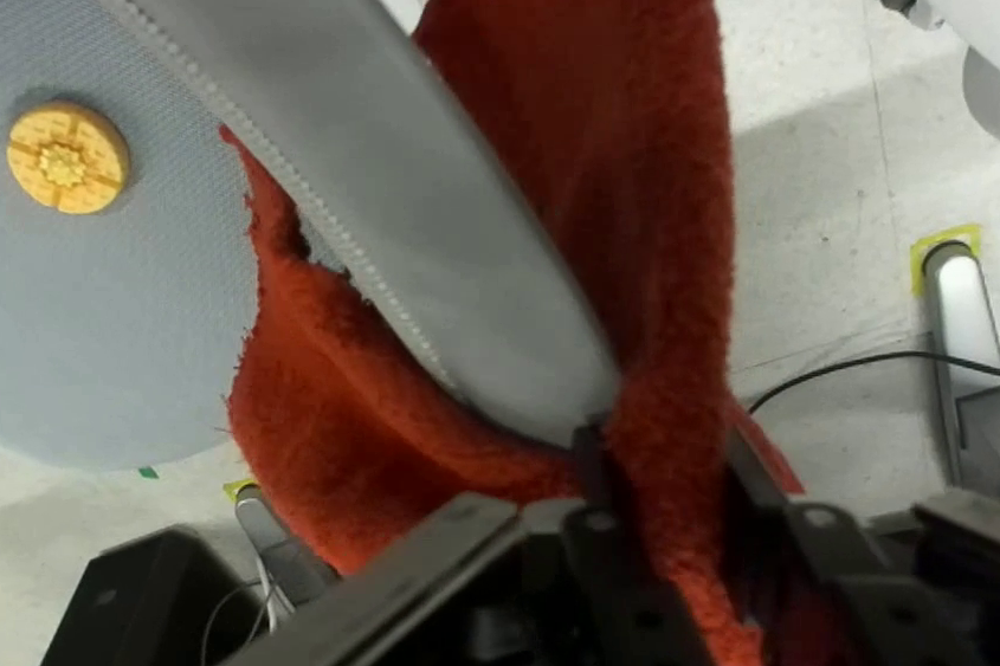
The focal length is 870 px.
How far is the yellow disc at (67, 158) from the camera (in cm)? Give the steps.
Real size ~ 7.3 cm
Edge pixels: (56, 210), (79, 107)
Size in the image = sqrt((79 - 56)**2 + (210 - 107)**2) = 106 px
Distance from the camera = focal length * real size / size in the image = 870 * 7.3 / 106 = 59.9 cm
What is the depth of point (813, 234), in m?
1.152
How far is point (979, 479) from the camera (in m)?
1.267
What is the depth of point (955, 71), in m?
1.027
